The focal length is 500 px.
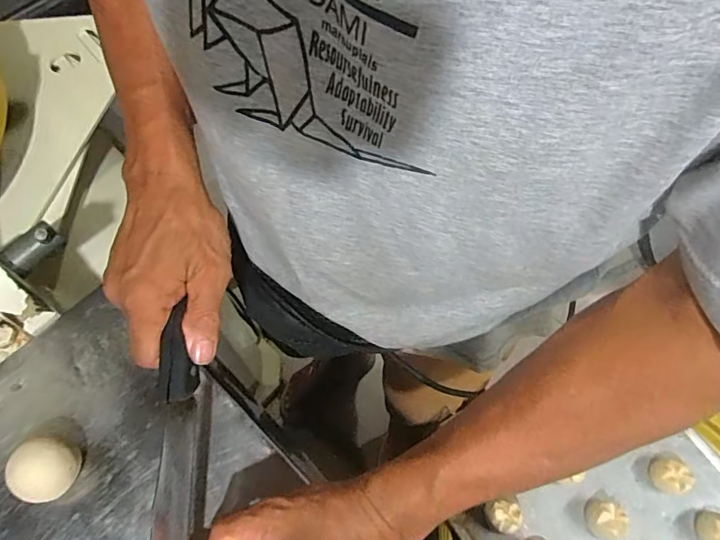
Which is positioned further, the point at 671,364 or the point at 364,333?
the point at 364,333

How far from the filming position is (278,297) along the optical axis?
39.8cm

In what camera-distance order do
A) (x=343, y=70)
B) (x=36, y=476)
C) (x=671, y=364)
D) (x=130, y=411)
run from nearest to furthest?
(x=343, y=70), (x=671, y=364), (x=36, y=476), (x=130, y=411)

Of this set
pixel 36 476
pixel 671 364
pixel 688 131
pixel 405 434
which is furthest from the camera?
pixel 405 434

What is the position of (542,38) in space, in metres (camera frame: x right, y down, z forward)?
(0.055, -0.071, 0.152)

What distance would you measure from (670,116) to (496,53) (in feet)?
0.190

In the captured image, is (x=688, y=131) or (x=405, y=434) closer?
(x=688, y=131)

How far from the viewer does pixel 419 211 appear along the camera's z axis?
24.7 centimetres

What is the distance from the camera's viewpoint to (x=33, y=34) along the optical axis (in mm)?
605

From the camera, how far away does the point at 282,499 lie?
31.5cm

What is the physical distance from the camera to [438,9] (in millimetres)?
162

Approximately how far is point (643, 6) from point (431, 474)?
0.259m

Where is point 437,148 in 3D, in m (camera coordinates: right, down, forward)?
(0.032, -0.050, 0.208)

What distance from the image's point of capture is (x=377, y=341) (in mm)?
382

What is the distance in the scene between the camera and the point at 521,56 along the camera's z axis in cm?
15.9

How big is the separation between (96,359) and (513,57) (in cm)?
39.8

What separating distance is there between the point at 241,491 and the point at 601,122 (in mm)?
338

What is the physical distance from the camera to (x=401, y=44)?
0.583ft

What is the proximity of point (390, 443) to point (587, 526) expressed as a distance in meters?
0.582

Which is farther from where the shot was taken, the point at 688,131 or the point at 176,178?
the point at 176,178

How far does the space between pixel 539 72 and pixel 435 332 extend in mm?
235

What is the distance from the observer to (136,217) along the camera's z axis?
320 mm

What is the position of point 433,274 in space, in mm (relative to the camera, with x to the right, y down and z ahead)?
(43, 2, 295)
